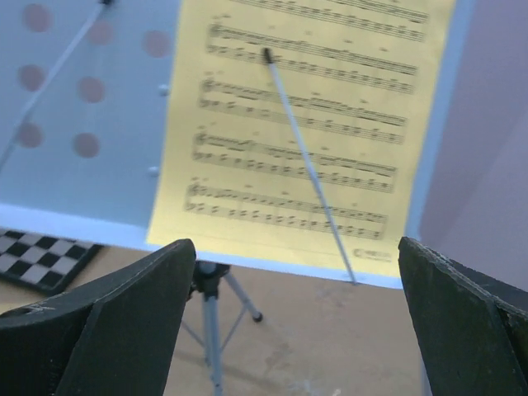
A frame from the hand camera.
Measured from the fingertips, the stand near (305,124) is 6 inches away.
